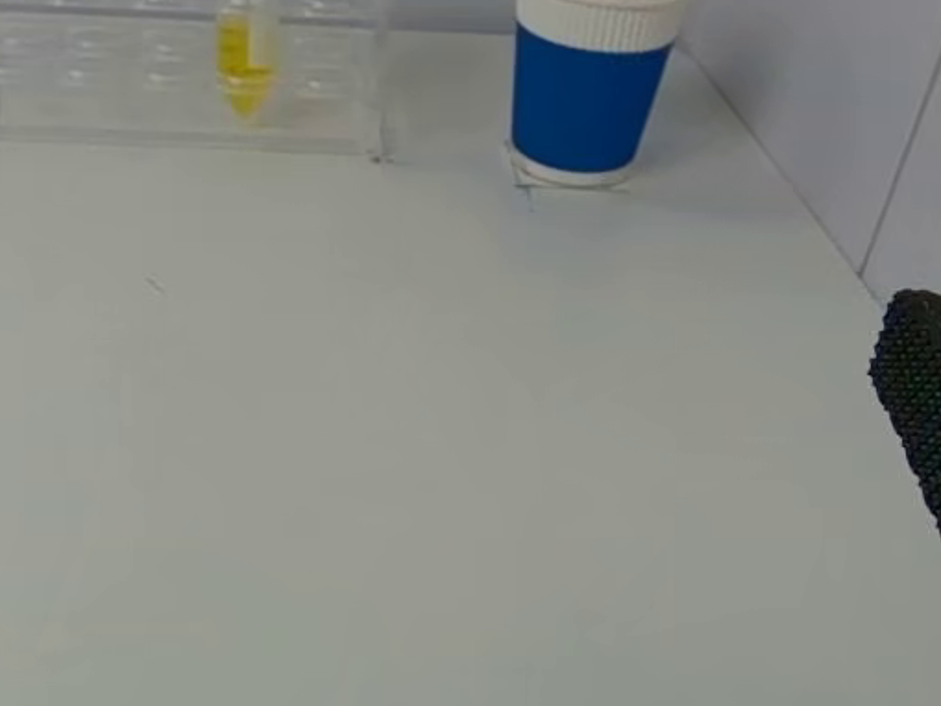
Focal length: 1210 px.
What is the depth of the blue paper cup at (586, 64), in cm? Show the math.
Physical size ≈ 6.2 cm
Endpoints: (517, 62), (663, 68)
Apparent size = √((663 - 517)² + (68 - 62)²) = 146 px
Distance = focal length · physical size / apparent size = 1210 · 6.2 / 146 = 51.4 cm
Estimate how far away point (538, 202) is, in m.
0.543
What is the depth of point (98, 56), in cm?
57.1
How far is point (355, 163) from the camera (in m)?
0.562
